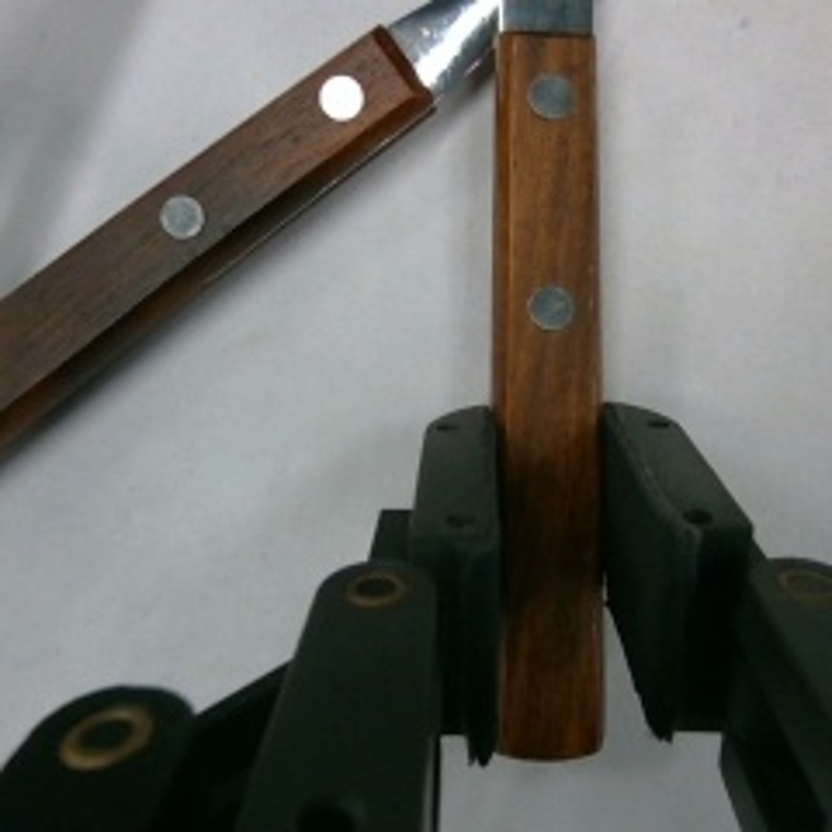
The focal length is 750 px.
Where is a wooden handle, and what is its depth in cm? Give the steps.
Location: (549, 362)
Edges: (493, 397), (597, 396)
Size in pixels = sqrt((597 - 493)^2 + (397 - 396)^2) = 104 px
Real size ≈ 1.2 cm
Depth = focal length * real size / size in pixels = 750 * 1.2 / 104 = 8.7 cm
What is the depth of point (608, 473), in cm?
8.8
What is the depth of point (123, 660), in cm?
11.1
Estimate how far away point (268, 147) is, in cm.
10.2
